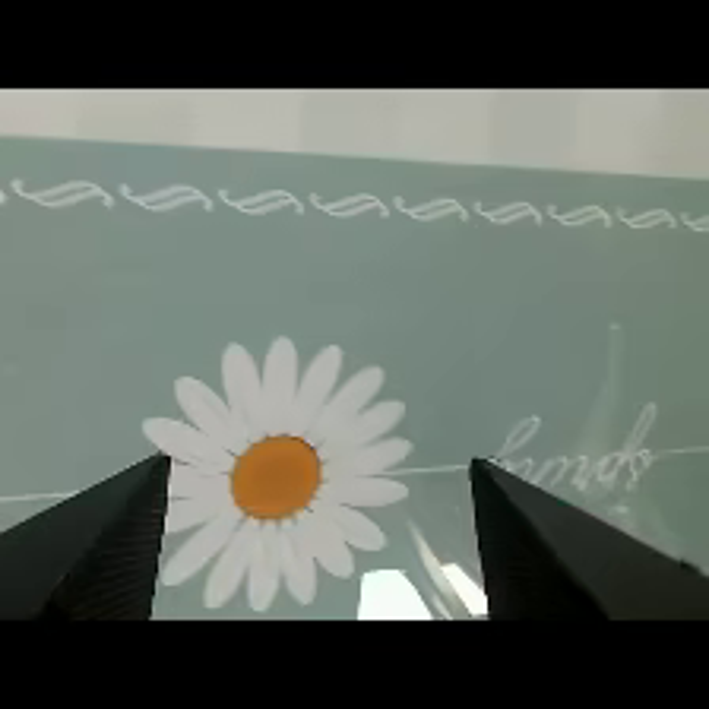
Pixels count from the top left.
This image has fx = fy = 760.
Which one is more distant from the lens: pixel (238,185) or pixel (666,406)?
Pixel (666,406) is the more distant one.
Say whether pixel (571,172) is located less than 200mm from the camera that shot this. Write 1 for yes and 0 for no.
0
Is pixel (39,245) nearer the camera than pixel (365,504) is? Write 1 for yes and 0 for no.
1
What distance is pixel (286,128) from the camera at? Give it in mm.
274mm or so.
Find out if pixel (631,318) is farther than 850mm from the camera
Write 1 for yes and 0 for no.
0
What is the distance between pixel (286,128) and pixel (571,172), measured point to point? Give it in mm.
About 124mm apart.
